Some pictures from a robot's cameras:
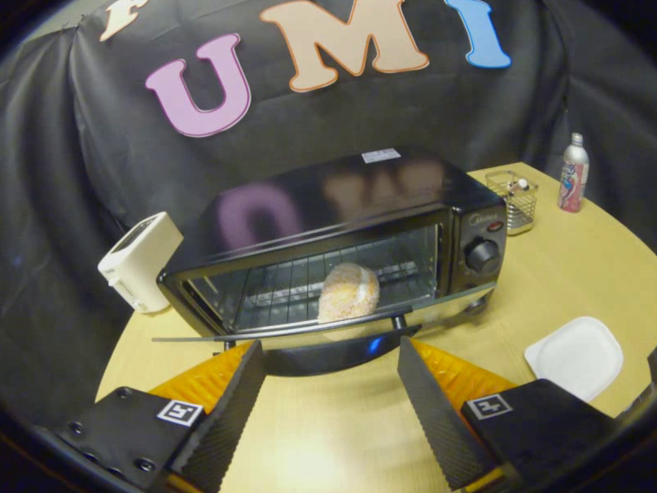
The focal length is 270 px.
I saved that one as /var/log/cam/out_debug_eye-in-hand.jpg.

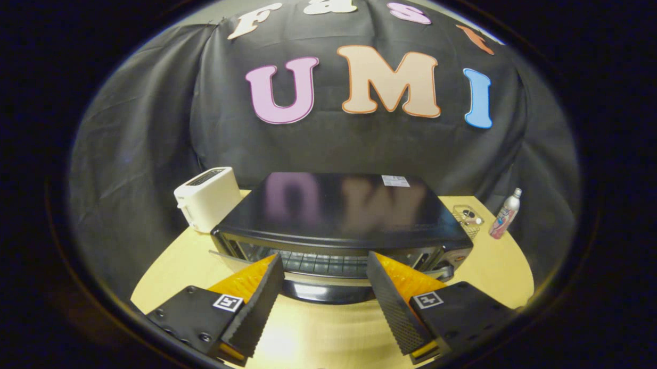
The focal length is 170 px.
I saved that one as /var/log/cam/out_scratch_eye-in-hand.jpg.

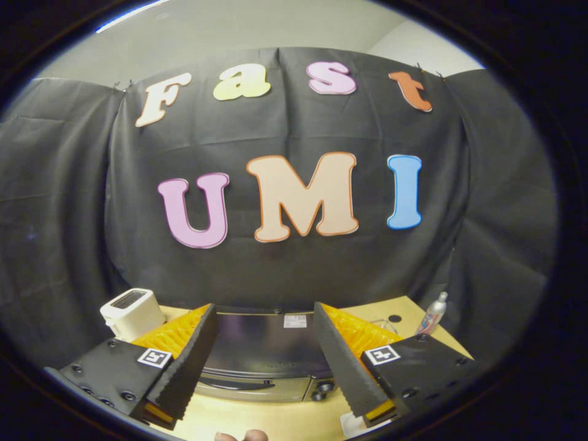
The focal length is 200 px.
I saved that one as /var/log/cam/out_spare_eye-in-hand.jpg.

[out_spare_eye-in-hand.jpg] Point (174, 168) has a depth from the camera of 681 mm.
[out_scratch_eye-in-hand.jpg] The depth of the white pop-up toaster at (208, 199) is 446 mm.
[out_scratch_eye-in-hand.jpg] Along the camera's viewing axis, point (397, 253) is 180 mm out.
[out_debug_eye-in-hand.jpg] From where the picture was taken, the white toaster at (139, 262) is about 465 mm away.
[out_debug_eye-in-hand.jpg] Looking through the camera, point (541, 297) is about 279 mm away.
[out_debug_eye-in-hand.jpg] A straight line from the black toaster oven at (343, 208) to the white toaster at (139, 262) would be 482 mm long.
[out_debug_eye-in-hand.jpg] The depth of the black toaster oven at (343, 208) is 239 mm.
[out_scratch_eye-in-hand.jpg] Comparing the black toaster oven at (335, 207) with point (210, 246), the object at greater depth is point (210, 246).
